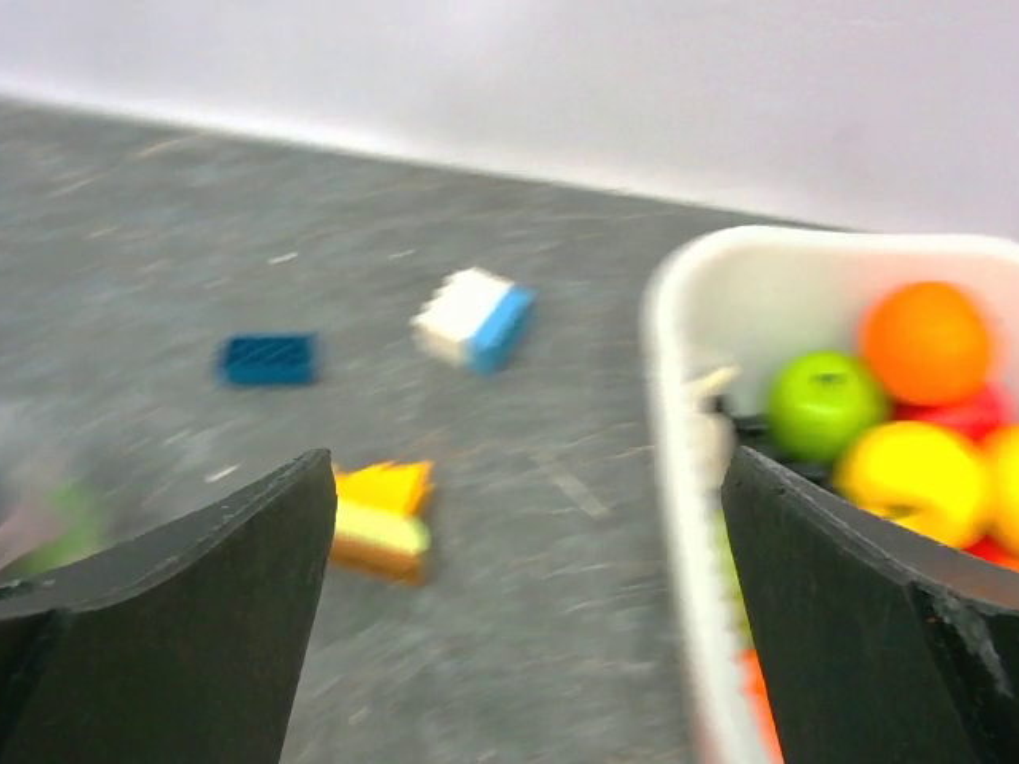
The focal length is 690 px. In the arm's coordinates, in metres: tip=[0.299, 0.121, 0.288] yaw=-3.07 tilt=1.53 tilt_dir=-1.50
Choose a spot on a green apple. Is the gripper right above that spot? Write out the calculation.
Green apple: at (828, 401)
Spot straight below the gripper: (504, 723)
Offset right in the picture ≈ 0.197 m
Offset up in the picture ≈ 0.172 m
Picture right, in the arm's axes = (cos(yaw), sin(yaw)) = (cos(-3.07), sin(-3.07)) = (-0.997, -0.072)
Picture up, in the arm's axes = (-sin(yaw), cos(yaw)) = (0.072, -0.997)
Move = offset right · picture right + offset up · picture up = 0.197 · (-0.997, -0.072) + 0.172 · (0.072, -0.997) = (-0.184, -0.186) m
Target = tip + move = (0.299, 0.121) + (-0.184, -0.186) = (0.115, -0.065) m
Length of the move = √((-0.184)² + (-0.186)²) = 0.262 m
Lined up (within 0.02 m)? 0.262 ≥ 0.02, so no
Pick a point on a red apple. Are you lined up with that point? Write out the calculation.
Red apple: at (978, 414)
Spot straight below the gripper: (504, 723)
Offset right in the picture ≈ 0.289 m
Offset up in the picture ≈ 0.164 m
Picture right, in the arm's axes = (cos(yaw), sin(yaw)) = (cos(-3.07), sin(-3.07)) = (-0.997, -0.072)
Picture up, in the arm's axes = (-sin(yaw), cos(yaw)) = (0.072, -0.997)
Move = offset right · picture right + offset up · picture up = 0.289 · (-0.997, -0.072) + 0.164 · (0.072, -0.997) = (-0.276, -0.184) m
Target = tip + move = (0.299, 0.121) + (-0.276, -0.184) = (0.023, -0.063) m
Length of the move = √((-0.276)² + (-0.184)²) = 0.332 m
Lined up (within 0.02 m)? 0.332 ≥ 0.02, so no
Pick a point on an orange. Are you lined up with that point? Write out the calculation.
Orange: at (925, 341)
Spot straight below the gripper: (504, 723)
Offset right in the picture ≈ 0.240 m
Offset up in the picture ≈ 0.185 m
Picture right, in the arm's axes = (cos(yaw), sin(yaw)) = (cos(-3.07), sin(-3.07)) = (-0.997, -0.072)
Picture up, in the arm's axes = (-sin(yaw), cos(yaw)) = (0.072, -0.997)
Move = offset right · picture right + offset up · picture up = 0.240 · (-0.997, -0.072) + 0.185 · (0.072, -0.997) = (-0.226, -0.202) m
Target = tip + move = (0.299, 0.121) + (-0.226, -0.202) = (0.073, -0.081) m
Length of the move = √((-0.226)² + (-0.202)²) = 0.303 m
Lined up (within 0.02 m)? 0.303 ≥ 0.02, so no
